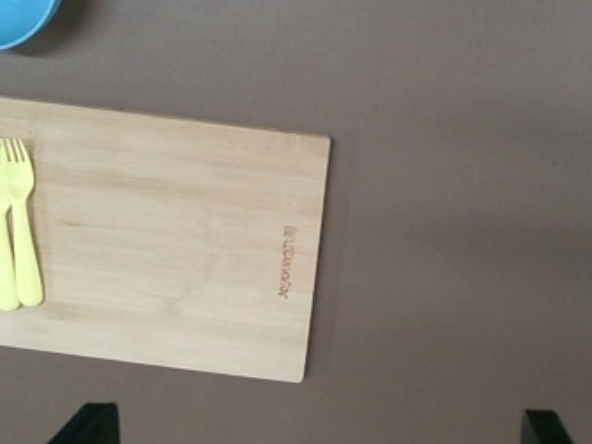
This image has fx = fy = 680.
The surface at (151, 415) has a depth from the camera of 697 mm.
The range from the camera to the surface at (232, 50) is 590 mm.
The distance from the camera to the surface at (37, 246) comes out to 649 mm.
Of the surface at (16, 330) and the surface at (178, 0), the camera is closer to the surface at (178, 0).
In camera coordinates, the surface at (563, 399) has a depth of 650 mm.
Seen from the camera, the surface at (162, 437) lies at a depth of 703 mm.
